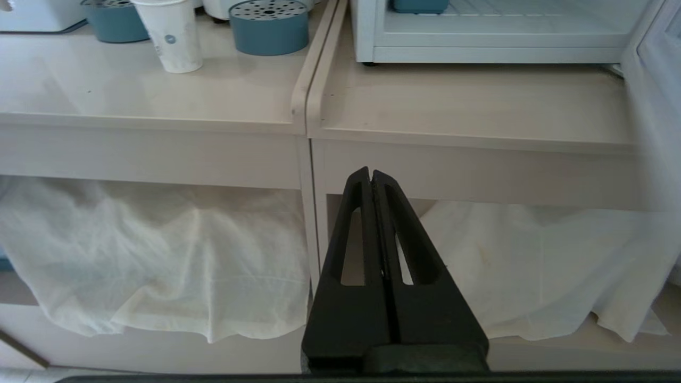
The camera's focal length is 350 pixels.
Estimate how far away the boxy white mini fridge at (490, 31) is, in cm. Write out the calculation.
Real size: about 35.0 cm
Edge pixels: (354, 31), (633, 31)
Size in pixels = 633 - 354 = 279 px
Depth = focal length * real size / size in pixels = 350 * 35.0 / 279 = 43.9 cm
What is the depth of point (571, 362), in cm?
72.1
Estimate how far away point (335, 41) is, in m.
0.484
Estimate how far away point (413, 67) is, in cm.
48.2
